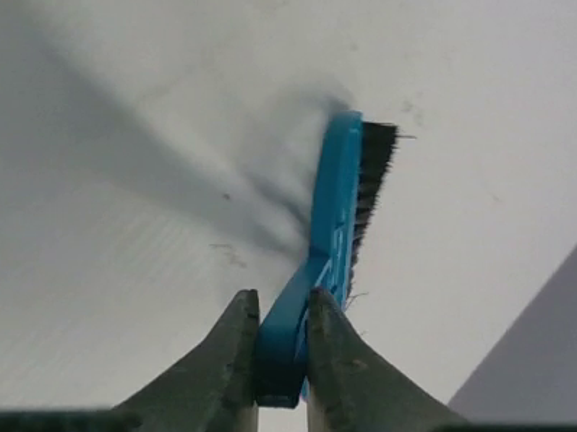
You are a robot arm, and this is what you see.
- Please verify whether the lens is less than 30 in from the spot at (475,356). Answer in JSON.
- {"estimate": true}
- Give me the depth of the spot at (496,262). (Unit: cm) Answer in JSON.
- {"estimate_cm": 33.7}
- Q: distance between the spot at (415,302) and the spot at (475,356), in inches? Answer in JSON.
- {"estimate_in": 3.3}
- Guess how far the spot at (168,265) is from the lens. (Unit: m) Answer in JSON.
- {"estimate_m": 0.216}
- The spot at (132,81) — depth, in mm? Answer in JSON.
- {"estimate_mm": 184}
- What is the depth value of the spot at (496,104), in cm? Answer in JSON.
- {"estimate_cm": 28.4}
